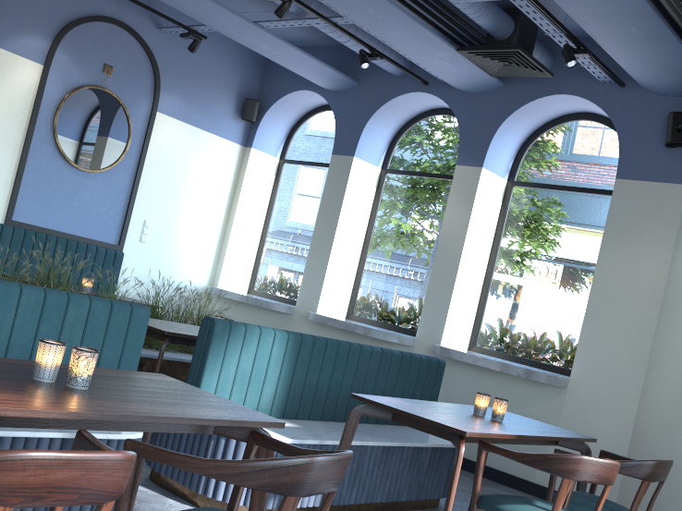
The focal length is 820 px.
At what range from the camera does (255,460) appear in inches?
81.0

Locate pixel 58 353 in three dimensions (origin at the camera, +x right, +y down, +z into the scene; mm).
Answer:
(-838, 291, 2449)

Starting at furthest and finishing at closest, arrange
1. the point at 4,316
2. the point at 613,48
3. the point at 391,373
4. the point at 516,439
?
1. the point at 613,48
2. the point at 391,373
3. the point at 516,439
4. the point at 4,316

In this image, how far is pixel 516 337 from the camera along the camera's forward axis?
297 inches

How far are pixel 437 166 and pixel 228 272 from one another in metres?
2.83

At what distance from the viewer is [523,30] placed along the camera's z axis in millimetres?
6736

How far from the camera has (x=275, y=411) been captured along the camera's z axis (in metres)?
4.63

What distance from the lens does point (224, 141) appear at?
9506 mm

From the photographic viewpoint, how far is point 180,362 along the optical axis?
634 cm

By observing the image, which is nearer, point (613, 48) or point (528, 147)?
point (613, 48)

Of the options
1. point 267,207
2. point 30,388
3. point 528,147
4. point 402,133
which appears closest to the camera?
point 30,388

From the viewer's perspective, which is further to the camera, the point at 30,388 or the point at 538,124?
the point at 538,124

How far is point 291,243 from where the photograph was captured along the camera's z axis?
965 centimetres

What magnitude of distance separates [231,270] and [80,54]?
2947 millimetres

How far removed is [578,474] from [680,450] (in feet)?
7.88

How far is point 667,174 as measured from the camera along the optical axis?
253 inches

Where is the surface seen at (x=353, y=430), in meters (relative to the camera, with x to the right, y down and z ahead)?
(0.06, 0.86, 4.03)

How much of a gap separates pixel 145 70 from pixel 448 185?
3356mm

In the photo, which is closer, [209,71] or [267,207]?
[209,71]

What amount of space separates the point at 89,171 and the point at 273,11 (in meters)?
2.47

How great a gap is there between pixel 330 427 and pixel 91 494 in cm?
322

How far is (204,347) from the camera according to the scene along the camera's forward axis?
13.9 feet

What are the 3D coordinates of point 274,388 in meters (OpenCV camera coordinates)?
(-0.38, 0.75, 4.59)
